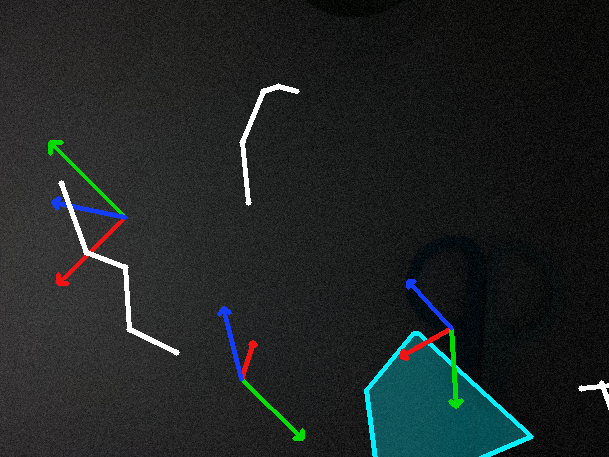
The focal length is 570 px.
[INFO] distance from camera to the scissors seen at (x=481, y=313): 0.20 m
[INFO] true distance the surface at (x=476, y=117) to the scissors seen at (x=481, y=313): 0.07 m
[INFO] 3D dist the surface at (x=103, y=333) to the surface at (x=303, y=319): 0.08 m
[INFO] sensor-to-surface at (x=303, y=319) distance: 0.22 m
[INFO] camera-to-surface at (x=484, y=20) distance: 0.23 m
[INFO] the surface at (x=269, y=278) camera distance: 0.22 m
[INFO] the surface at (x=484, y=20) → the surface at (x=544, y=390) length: 0.14 m
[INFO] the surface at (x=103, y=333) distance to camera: 0.23 m
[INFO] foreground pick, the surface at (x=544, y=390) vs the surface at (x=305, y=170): The surface at (x=544, y=390)
